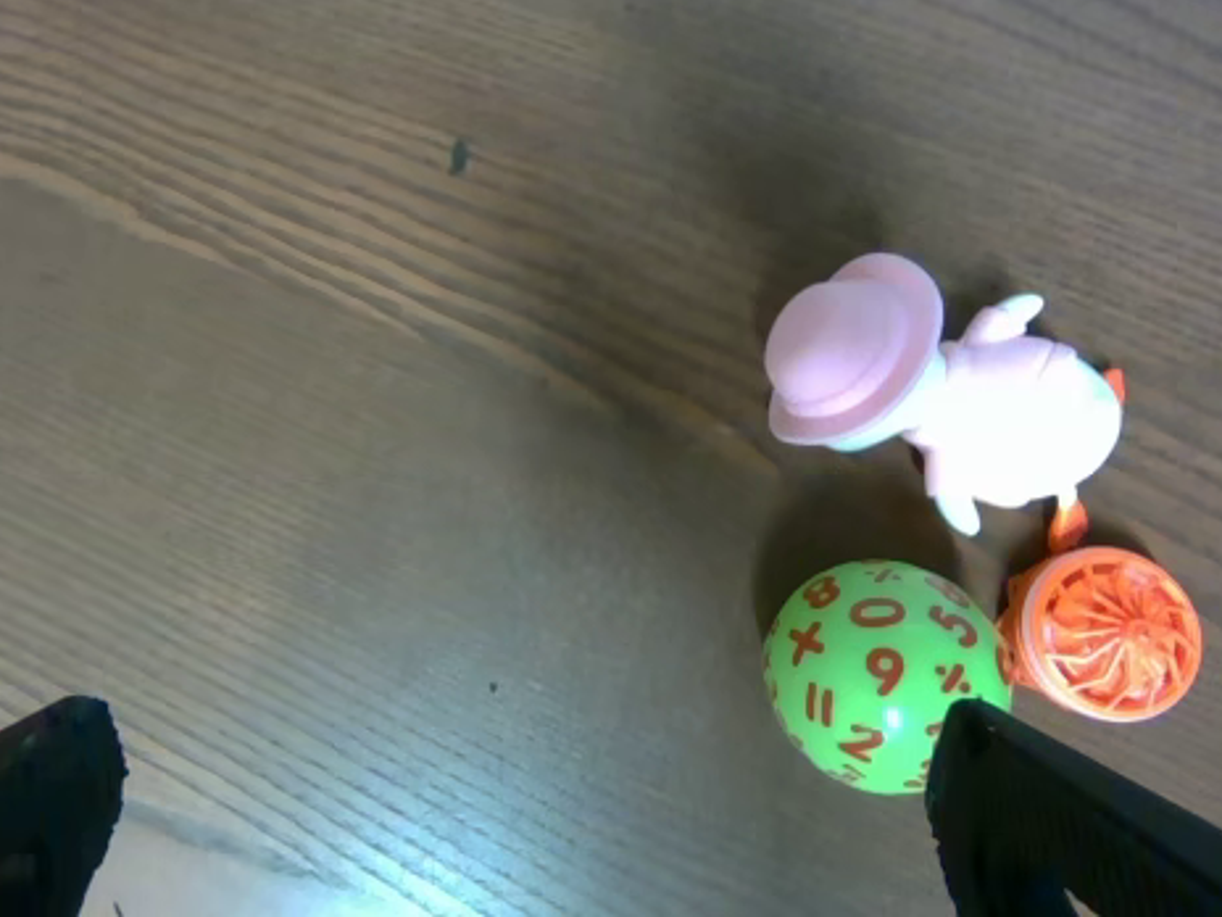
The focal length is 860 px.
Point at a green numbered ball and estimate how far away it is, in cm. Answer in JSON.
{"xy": [880, 639], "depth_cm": 22.6}
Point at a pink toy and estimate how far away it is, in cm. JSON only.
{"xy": [1009, 412], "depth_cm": 25.7}
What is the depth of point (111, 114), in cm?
34.4
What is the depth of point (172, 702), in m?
0.298
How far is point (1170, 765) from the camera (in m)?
0.272
